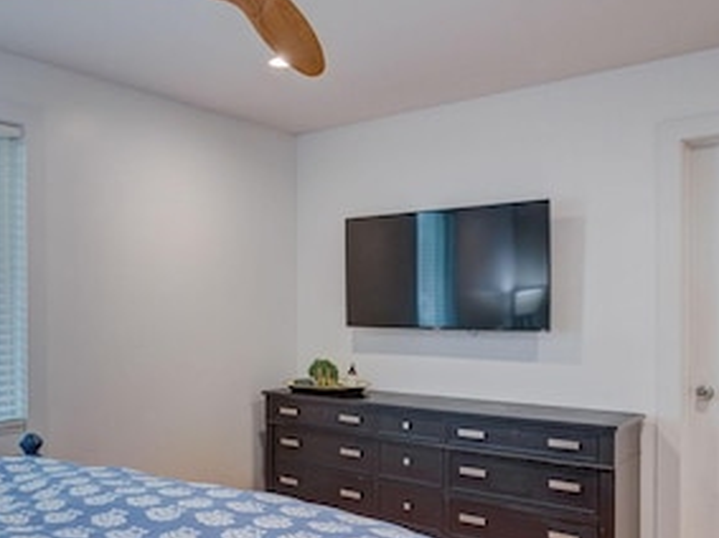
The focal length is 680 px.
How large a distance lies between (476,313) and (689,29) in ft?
4.93

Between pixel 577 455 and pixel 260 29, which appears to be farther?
pixel 577 455

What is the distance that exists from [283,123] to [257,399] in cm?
173

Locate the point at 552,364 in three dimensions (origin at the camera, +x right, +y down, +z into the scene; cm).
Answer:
(93, 50, 378)

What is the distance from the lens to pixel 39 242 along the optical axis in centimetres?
285

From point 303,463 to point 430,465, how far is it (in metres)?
0.76

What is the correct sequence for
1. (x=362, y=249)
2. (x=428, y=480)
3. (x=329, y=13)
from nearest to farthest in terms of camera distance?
1. (x=329, y=13)
2. (x=428, y=480)
3. (x=362, y=249)

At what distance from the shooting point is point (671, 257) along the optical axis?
355cm

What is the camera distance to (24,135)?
9.30 feet

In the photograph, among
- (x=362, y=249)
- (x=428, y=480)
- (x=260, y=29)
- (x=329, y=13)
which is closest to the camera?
(x=260, y=29)

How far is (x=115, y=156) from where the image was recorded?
328 cm

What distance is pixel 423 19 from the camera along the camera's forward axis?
9.40 ft

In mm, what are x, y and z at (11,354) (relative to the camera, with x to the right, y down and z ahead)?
(-1559, 378, 2753)

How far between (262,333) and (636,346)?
1.96 m

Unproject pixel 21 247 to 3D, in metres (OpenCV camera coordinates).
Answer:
(-1.51, -0.10, 2.78)

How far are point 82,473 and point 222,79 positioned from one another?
215 centimetres

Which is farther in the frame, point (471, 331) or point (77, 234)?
point (471, 331)

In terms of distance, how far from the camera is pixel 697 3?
3.00 m

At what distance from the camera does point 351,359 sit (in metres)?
4.31

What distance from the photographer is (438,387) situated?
13.3 feet

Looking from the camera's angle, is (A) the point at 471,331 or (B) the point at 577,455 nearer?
(B) the point at 577,455

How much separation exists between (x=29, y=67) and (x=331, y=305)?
230cm

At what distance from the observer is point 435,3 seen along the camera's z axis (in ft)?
8.97
